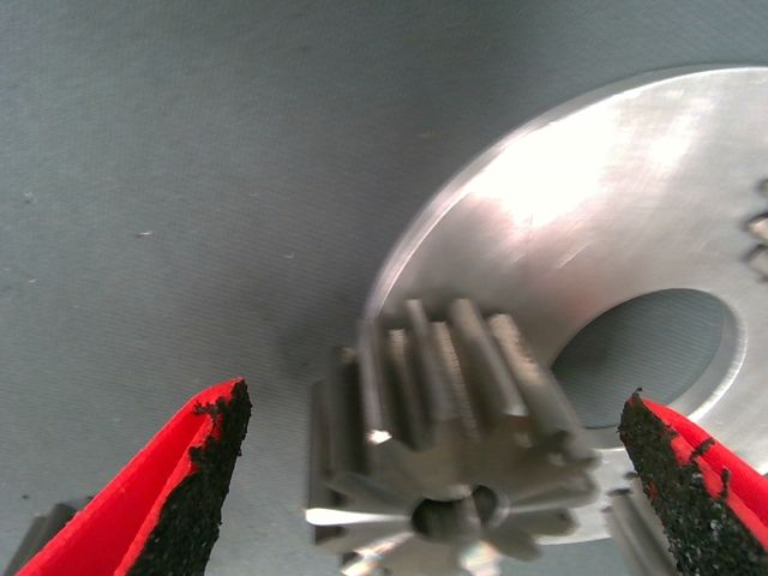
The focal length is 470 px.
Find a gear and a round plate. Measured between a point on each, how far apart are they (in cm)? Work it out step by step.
Gear: at (451, 456), depth ≈ 7.3 cm
Round plate: at (619, 198), depth ≈ 9.2 cm
Offset across the image ≈ 5.7 cm
Depth offset = 9.2 - 7.3 = 1.9 cm
Distance = √(offset across the image² + depth offset²) = √(5.7² + 1.9²) = 6.0 cm
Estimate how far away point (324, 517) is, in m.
0.07
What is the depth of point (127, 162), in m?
0.08
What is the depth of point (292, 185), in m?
0.09
